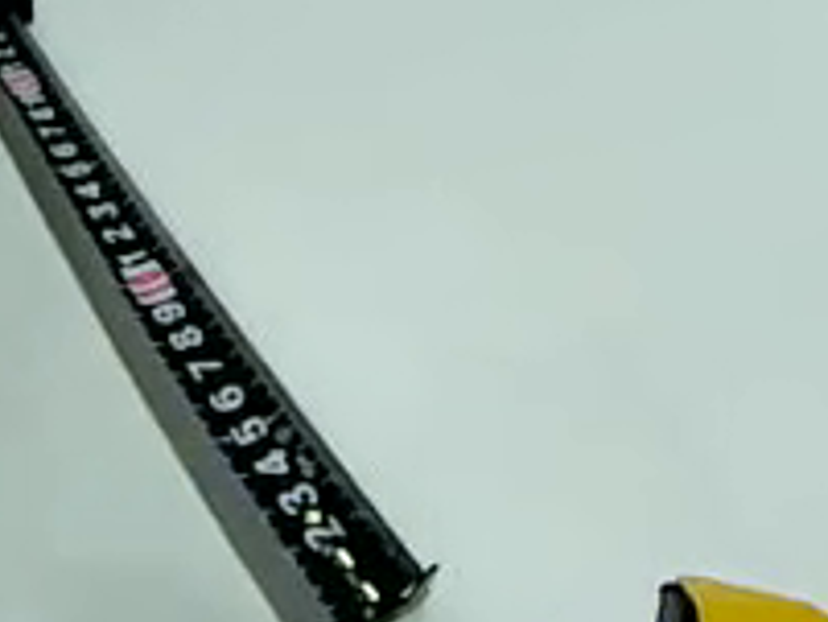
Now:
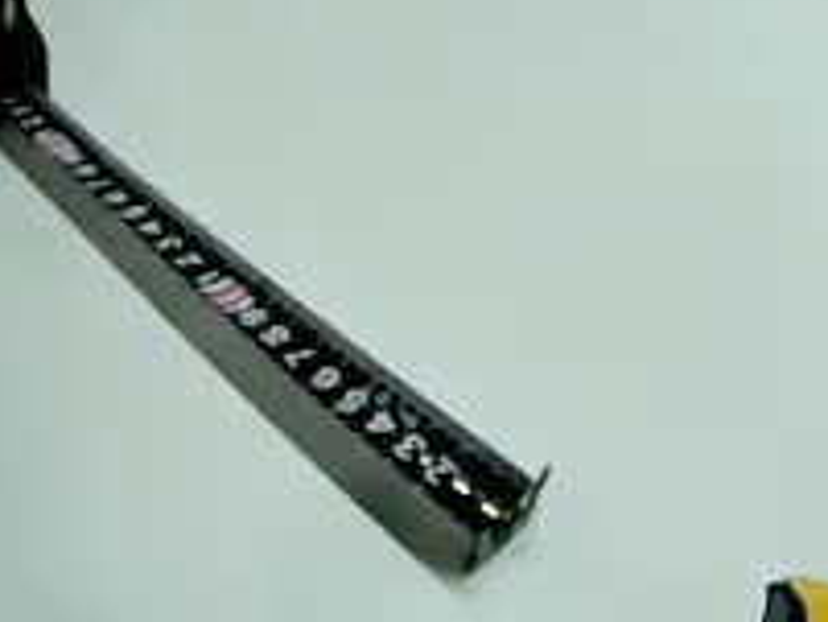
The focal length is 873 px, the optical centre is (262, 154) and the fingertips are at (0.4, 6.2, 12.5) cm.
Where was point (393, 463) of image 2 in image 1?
[272, 516]
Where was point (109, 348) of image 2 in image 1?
[22, 321]
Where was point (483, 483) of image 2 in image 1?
[370, 559]
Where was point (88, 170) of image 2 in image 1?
[44, 115]
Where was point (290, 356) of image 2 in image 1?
[195, 366]
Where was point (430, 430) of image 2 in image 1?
[325, 483]
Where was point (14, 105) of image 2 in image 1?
out of view
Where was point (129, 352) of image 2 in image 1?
[41, 329]
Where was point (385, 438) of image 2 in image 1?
[273, 483]
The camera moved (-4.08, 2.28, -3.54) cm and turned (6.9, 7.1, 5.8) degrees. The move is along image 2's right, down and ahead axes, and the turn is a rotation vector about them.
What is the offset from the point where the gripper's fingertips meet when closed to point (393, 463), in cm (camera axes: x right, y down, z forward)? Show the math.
Match in image 1: (272, 516)
Lens distortion: large, but it has little effect on this depth
With the camera's turn undone = (272, 516) rotated by (-6.9, -7.1, -5.8) degrees = (205, 650)
Parallax in x = 205 − 393 = -188 px
Pixels from centre = 205 − 262 = -57 px
Depth = (focal length × move right − pixels from centre × move ahead) / parallax = (873 × (-4.08) − (-57) × (-3.54)) / (-188) = (-3561.84 − 201.78) / (-188) = -3763.62 / (-188) = 20.0 cm
Right of the camera ≈ 3.2 cm
Down from the camera ≈ 7.5 cm
From the fingertips = (right, down, depth) − fingertips = (3.2, 7.5, 20.0) − (0.4, 6.2, 12.5) = (2.8, 1.3, 7.5) cm
Between the fingers? no
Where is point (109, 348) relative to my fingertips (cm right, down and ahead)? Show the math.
Match in image 1: (22, 321)
Lens distortion: small
With the camera's turn undone = (22, 321) rotated by (-6.9, -7.1, -5.8) degrees = (-84, 474)
Parallax in x = -84 − 109 = -193 px
Pixels from centre = -84 − 262 = -346 px
Depth = (focal length × move right − pixels from centre × move ahead) / parallax = (873 × (-4.08) − (-346) × (-3.54)) / (-193) = (-3561.84 − 1224.84) / (-193) = -4786.68 / (-193) = 24.8 cm
Right of the camera ≈ -4.5 cm
Down from the camera ≈ 5.7 cm
From the fingertips = (right, down, depth) − fingertips = (-4.5, 5.7, 24.8) − (0.4, 6.2, 12.5) = (-4.9, -0.5, 12.3) cm
Between the fingers? no
